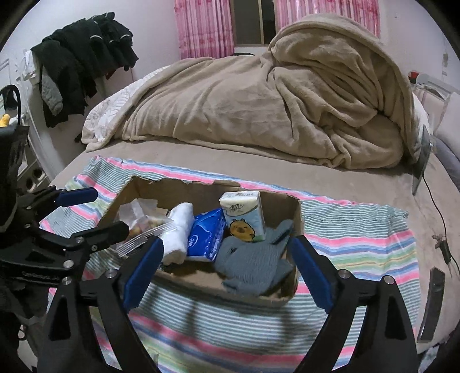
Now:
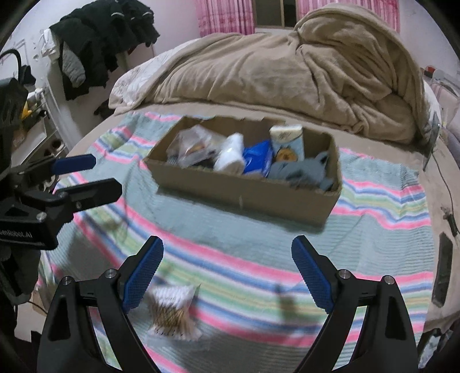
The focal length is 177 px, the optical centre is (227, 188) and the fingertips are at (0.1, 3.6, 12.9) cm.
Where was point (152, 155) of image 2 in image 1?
[101, 225]
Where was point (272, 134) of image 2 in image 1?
[223, 205]
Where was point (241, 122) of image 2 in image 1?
[191, 185]
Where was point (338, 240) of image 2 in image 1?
[304, 317]
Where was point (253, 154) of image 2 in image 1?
[202, 228]
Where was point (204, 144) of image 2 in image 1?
[141, 227]
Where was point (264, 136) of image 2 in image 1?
[216, 203]
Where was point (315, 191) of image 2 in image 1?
[260, 298]
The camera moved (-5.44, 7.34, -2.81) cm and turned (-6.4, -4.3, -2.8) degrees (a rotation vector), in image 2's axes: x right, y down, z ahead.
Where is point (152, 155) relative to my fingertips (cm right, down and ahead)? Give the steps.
Same point in image 1: (101, 225)
Lens distortion: too large to triangulate
Estimated depth ≈ 24.1 cm
Right of the camera ≈ -11.0 cm
Down from the camera ≈ -4.8 cm
Offset = (right, down, depth) - fingertips = (-11.0, -4.8, 24.1) - (0.1, 3.6, 12.9) = (-11.1, -8.4, 11.2) cm
Would the fingertips close on that exact spot? no
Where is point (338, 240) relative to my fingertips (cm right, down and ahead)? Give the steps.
Same point in image 1: (304, 317)
Lens distortion: too large to triangulate
Estimated depth ≈ 18.3 cm
Right of the camera ≈ 13.8 cm
Down from the camera ≈ 6.5 cm
Offset = (right, down, depth) - fingertips = (13.8, 6.5, 18.3) - (0.1, 3.6, 12.9) = (13.7, 2.9, 5.4) cm
Would the fingertips close on that exact spot? no
